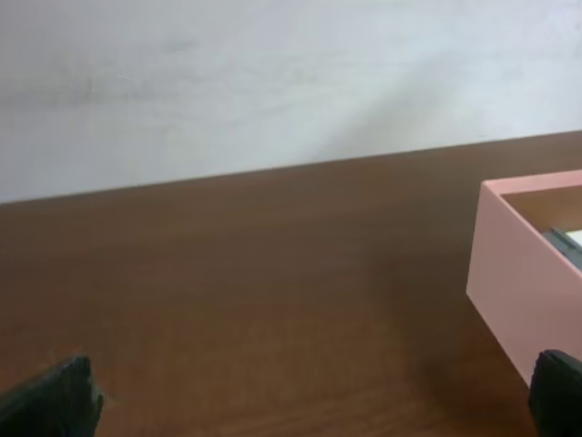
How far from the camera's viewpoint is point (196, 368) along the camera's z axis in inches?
13.04

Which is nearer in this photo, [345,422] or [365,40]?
[345,422]

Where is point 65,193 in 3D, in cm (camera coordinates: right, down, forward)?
(-29.2, -3.2, 61.0)

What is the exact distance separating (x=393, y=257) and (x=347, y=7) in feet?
1.05

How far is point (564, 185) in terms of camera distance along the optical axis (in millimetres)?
327

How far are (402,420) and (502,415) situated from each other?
6.2 centimetres

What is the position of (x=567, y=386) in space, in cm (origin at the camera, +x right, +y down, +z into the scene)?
(5.0, 3.1, 8.0)

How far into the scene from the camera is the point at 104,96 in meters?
0.56

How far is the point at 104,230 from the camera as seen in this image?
52.0 centimetres

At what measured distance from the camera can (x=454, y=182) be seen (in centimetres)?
55.1

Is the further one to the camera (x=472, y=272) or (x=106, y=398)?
(x=472, y=272)

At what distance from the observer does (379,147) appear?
2.101 ft

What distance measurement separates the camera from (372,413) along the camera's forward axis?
28.4 cm

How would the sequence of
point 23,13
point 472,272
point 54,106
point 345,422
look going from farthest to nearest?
point 54,106 → point 23,13 → point 472,272 → point 345,422

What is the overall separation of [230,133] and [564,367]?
0.55 metres

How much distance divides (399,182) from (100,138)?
0.38 metres

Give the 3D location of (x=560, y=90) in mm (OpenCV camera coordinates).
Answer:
(392, -186, 637)

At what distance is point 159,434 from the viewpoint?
0.942ft

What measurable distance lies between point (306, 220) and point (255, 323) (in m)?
0.16

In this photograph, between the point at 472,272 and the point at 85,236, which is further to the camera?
the point at 85,236

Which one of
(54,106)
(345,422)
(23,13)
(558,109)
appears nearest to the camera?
(345,422)

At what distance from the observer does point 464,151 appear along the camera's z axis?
2.071 ft

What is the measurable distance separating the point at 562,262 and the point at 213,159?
463 millimetres
